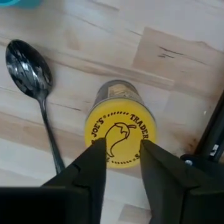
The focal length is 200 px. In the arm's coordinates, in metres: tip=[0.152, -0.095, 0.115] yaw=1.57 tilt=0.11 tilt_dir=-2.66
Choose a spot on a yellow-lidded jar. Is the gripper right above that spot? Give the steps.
Yellow-lidded jar: pixel (121, 132)
Going straight down, the gripper lands at: (123, 132)
Gap right in the picture ≈ -0.001 m
Gap up in the picture ≈ 0.000 m
Picture right, in the arm's axes = (cos(yaw), sin(yaw)) = (cos(1.57), sin(1.57)) = (0.001, 1.000)
Picture up, in the arm's axes = (-sin(yaw), cos(yaw)) = (-1.000, 0.001)
Move = gap right × picture right + gap up × picture up = -0.001 × (0.001, 1.000) + 0.000 × (-1.000, 0.001) = (0.000, -0.001) m
Target = tip + move = (0.152, -0.095) + (0.000, -0.001) = (0.152, -0.096) m
Distance to move = √(0.000² + (-0.001)²) = 0.001 m
Lined up (within 0.02 m)? 0.001 < 0.02, so yes
